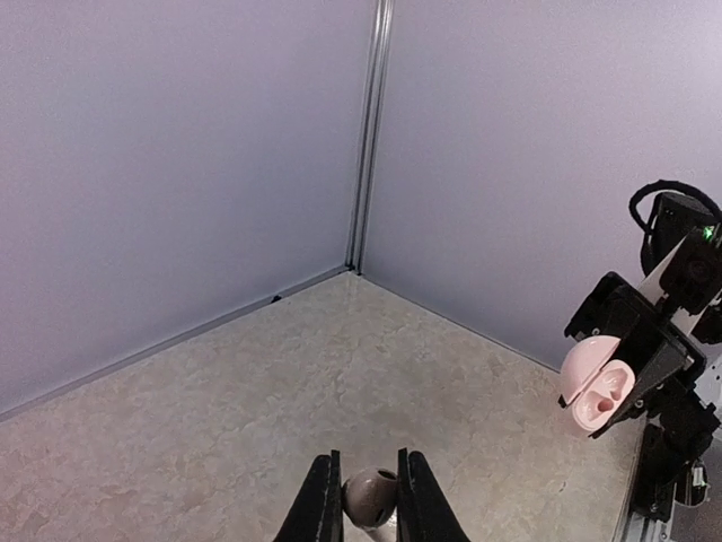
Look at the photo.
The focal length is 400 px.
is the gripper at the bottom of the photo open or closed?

it looks closed around a small rounded object.

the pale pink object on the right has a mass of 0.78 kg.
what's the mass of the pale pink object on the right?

its mass is 0.78 kg.

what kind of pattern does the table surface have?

it has a mottled, stone-like pattern.

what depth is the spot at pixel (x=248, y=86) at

about 59.2 cm

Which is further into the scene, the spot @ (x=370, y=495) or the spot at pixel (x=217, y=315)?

the spot at pixel (x=217, y=315)

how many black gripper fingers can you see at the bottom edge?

there are two black fingers at the bottom edge.

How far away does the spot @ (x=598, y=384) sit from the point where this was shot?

about 17.2 cm

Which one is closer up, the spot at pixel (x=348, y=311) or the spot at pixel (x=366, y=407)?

the spot at pixel (x=366, y=407)

